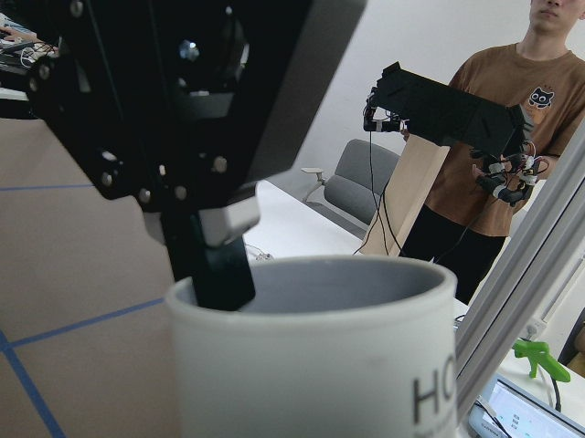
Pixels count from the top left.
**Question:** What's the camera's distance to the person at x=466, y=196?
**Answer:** ~150cm

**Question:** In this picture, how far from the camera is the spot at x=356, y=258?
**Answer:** ~19cm

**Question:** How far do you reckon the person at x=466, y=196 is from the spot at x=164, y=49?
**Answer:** ~151cm

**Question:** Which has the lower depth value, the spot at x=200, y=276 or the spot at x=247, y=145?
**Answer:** The spot at x=247, y=145

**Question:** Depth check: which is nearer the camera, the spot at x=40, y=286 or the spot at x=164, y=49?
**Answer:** The spot at x=164, y=49

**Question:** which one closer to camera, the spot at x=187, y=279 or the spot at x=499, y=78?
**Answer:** The spot at x=187, y=279

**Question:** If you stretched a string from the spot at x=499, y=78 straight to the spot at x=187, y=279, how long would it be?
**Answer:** ~161cm

